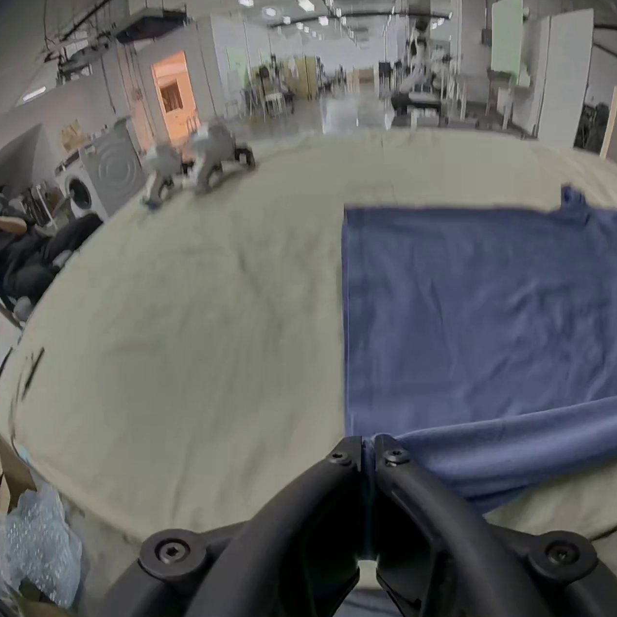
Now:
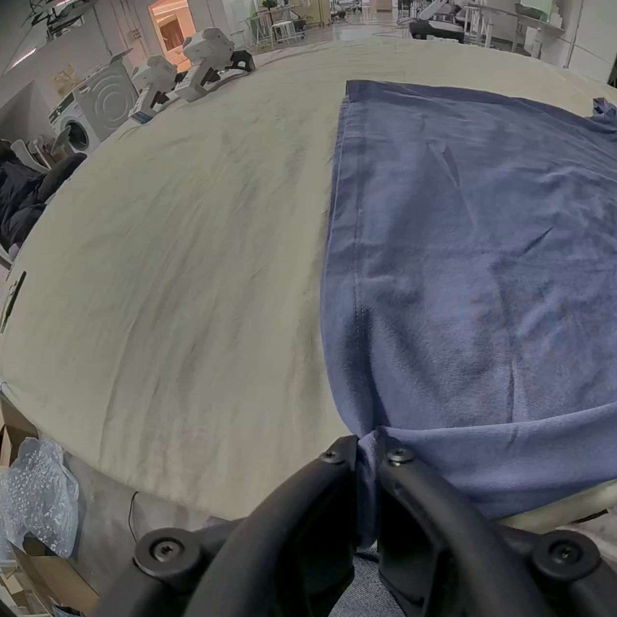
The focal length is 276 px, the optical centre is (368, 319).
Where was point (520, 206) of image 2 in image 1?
[489, 336]
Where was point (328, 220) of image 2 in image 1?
[345, 367]
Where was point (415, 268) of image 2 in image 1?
[411, 403]
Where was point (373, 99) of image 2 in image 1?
[368, 227]
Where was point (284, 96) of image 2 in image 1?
[289, 214]
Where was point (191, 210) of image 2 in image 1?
[225, 339]
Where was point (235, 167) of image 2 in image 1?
[258, 299]
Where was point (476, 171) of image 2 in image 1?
[456, 306]
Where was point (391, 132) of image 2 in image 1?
[386, 269]
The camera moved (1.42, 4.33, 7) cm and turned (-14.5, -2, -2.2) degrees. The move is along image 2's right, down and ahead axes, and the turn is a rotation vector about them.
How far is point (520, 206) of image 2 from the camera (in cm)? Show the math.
Match in image 1: (489, 336)
Lens distortion: too large to triangulate
Depth by eye ≈ 18.0 cm
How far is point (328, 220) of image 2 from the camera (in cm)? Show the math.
Match in image 1: (345, 367)
Lens distortion: small
Corrected for the turn = (345, 367) rotated by (14.5, 2, 2.2) degrees = (354, 296)
Shift in y = 296 − 220 = 76 px
Pixels from centre = 296 − 319 = -23 px
Depth = (focal length × move down − pixels from centre × move ahead) ÷ shift = (276 × 4.33 − (-23) × 7) ÷ 76 = (1195.08 − (-161)) ÷ 76 = 1356.08 ÷ 76 = 17.8 cm
